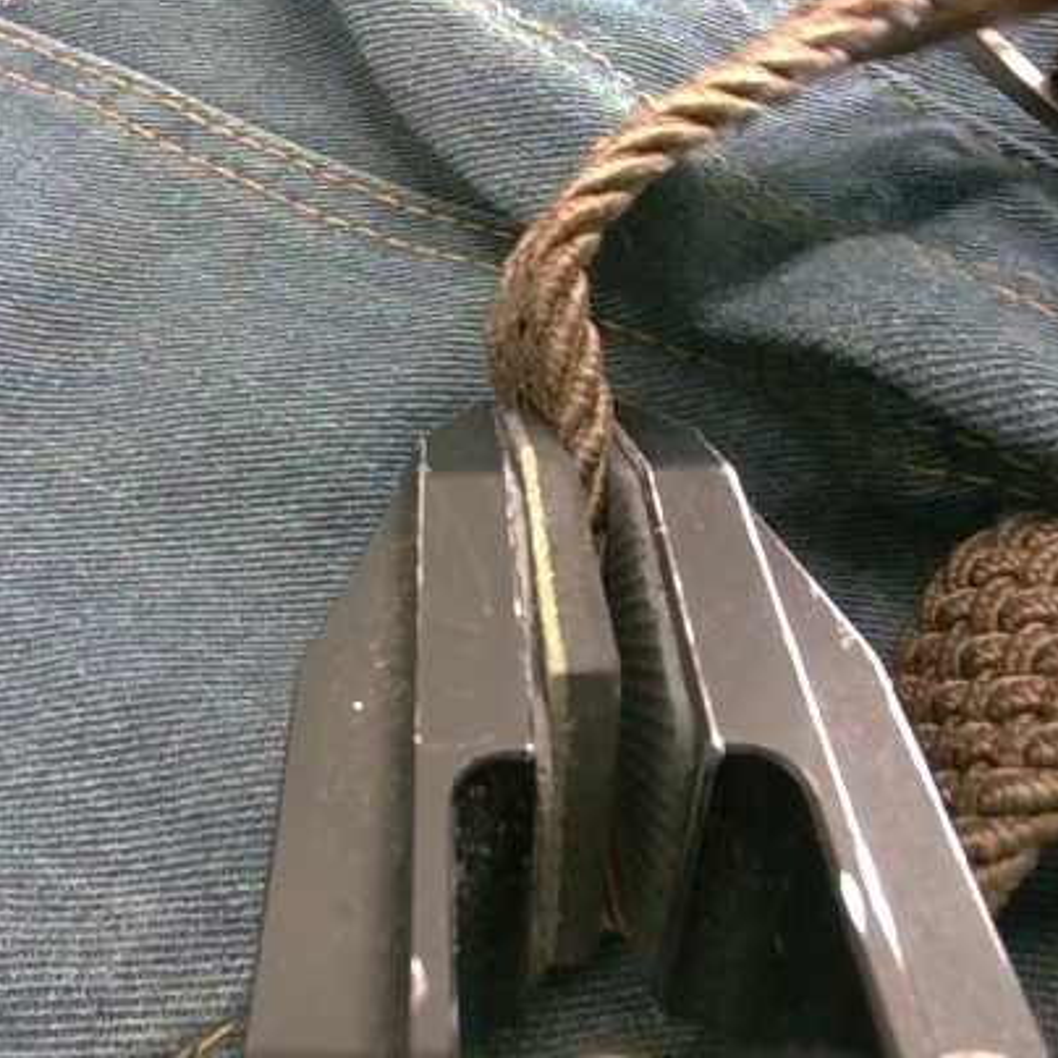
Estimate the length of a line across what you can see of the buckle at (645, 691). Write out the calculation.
Actual size: about 3.7 cm
Edge pixels: (645, 417), (645, 965)
Size in the image = 965 - 417 = 548 px
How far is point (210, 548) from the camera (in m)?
0.109
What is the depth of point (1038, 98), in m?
0.114
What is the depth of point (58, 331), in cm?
12.4
